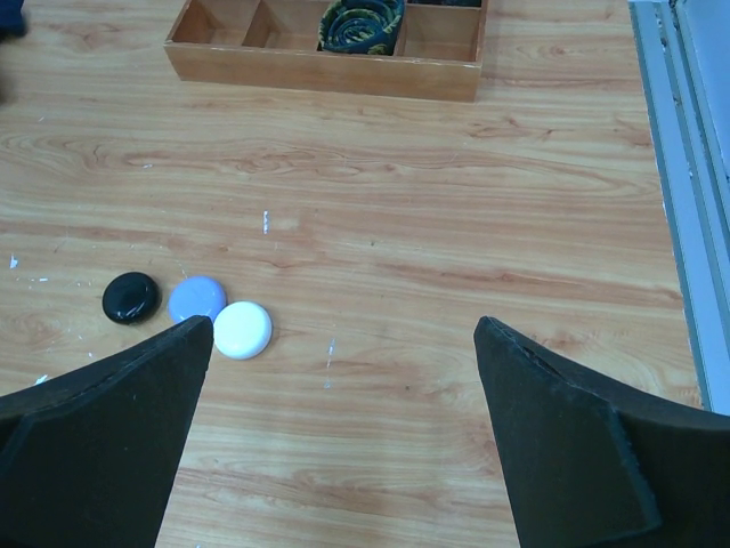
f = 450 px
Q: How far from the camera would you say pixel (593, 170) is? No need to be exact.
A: 43 centimeters
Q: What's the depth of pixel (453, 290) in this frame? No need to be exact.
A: 39 centimeters
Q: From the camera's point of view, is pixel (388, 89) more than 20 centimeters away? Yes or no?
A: yes
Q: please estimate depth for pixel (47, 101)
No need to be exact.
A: 53 centimeters
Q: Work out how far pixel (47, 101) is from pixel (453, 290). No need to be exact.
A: 53 centimeters
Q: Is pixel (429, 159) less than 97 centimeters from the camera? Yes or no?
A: yes
